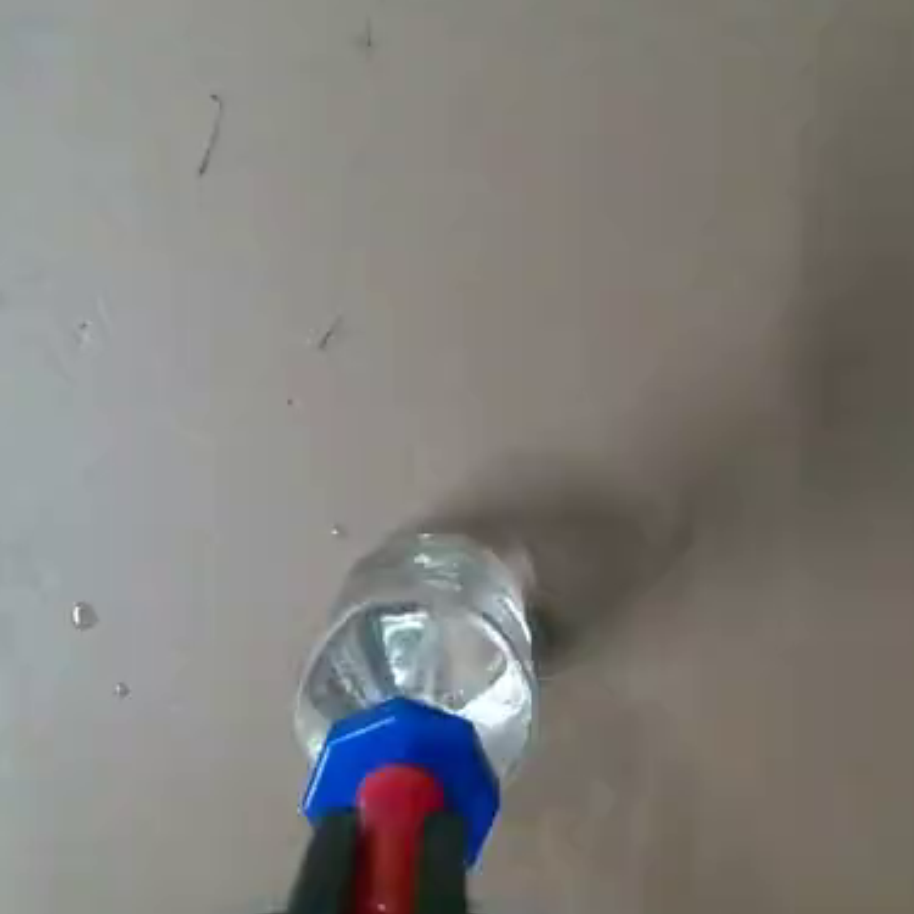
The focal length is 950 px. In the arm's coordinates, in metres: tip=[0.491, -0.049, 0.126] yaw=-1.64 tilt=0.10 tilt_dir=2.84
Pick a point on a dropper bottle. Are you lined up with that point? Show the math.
Dropper bottle: pixel (422, 661)
Going straight down, the gripper lands at: (429, 621)
Gap right in the image ≈ 0.002 m
Gap up in the image ≈ 0.013 m (as if seen from straight overhead; perspective puts the point's pixel below the landing spot)
Image right, in the arm's axes = (cos(yaw), sin(yaw)) = (cos(-1.64), sin(-1.64)) = (-0.069, -0.998)
Image up, in the arm's axes = (-sin(yaw), cos(yaw)) = (0.998, -0.069)
Move = gap right × image right + gap up × image up = 0.002 × (-0.069, -0.998) + 0.013 × (0.998, -0.069) = (0.013, -0.003) m
Target = tip + move = (0.491, -0.049) + (0.013, -0.003) = (0.504, -0.052) m
Length of the move = √(0.013² + (-0.003)²) = 0.013 m
Lined up (within 0.02 m)? 0.013 < 0.02, so yes
